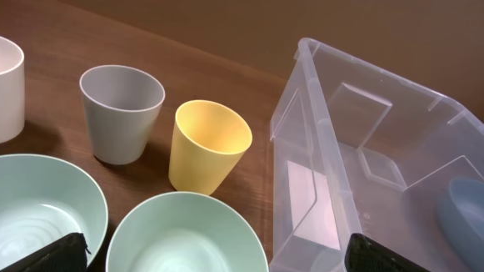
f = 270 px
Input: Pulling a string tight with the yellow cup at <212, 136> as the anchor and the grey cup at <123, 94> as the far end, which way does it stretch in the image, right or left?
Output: left
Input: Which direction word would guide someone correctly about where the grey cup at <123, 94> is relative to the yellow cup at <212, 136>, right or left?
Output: left
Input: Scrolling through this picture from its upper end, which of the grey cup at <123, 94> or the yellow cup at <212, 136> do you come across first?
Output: the grey cup
